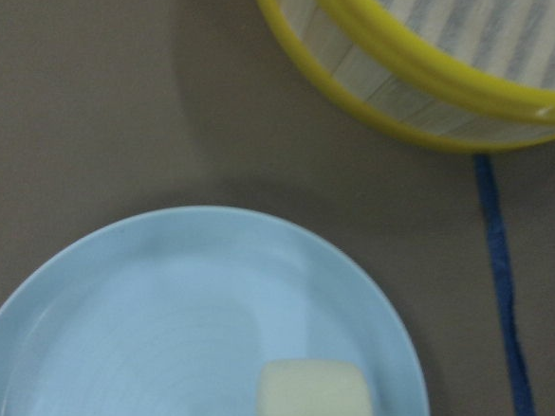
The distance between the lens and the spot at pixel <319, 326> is 21.0 cm.
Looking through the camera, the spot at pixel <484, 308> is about 23.1 cm away.
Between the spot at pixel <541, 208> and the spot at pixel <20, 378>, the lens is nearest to the spot at pixel <20, 378>.
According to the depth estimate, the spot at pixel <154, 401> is 20.1 cm from the camera.
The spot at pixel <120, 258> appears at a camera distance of 19.9 cm.
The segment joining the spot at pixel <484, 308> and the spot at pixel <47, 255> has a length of 22.1 cm.
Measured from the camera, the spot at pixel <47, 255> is 21.0 cm away.
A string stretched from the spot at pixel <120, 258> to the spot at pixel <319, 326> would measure 9.7 cm.
